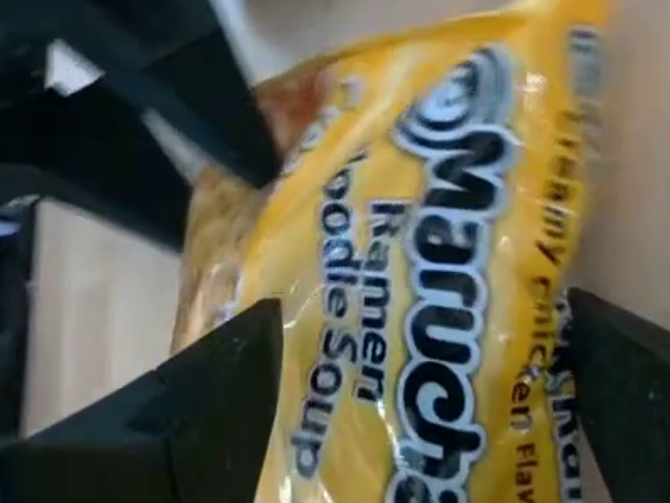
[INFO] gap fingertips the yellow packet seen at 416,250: 2.1 centimeters
